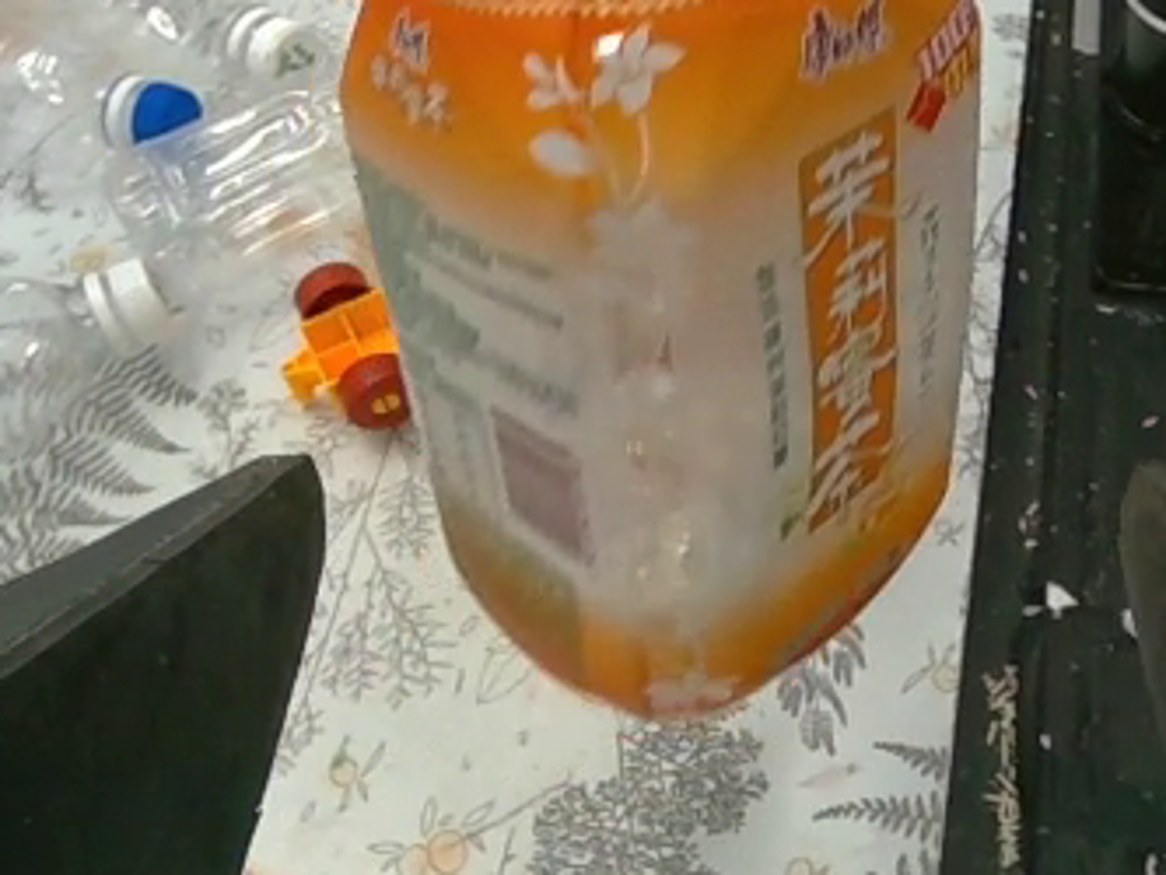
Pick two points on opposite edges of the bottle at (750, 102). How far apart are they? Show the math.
Physical span ~ 9.7 cm
Endpoints: (344, 90), (974, 110)
Span in pixels = sqrt((974 - 344)**2 + (110 - 90)**2) = 630 px
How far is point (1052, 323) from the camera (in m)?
0.502
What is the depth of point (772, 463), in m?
0.215
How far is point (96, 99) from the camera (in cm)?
59.8
